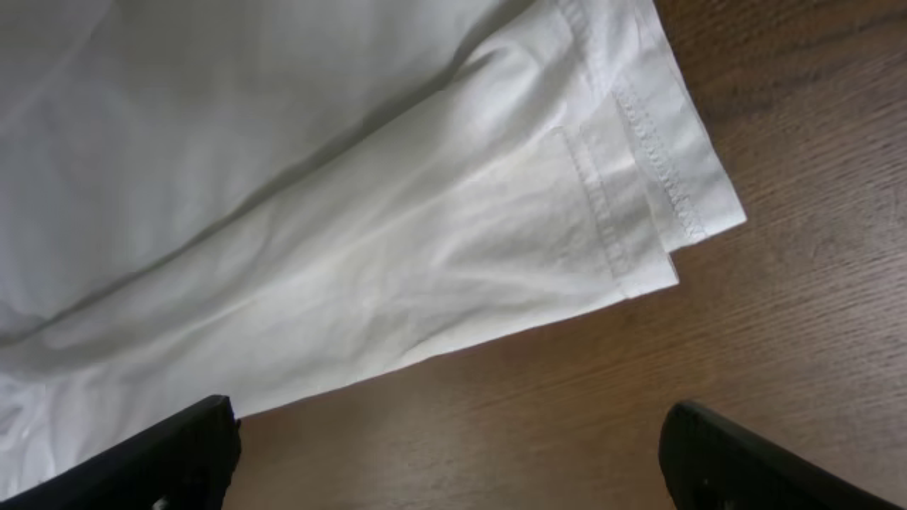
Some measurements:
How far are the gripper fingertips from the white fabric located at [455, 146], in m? 0.129 m.
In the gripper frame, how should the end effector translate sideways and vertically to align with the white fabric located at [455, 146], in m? Right by 0.002 m; up by 0.031 m.
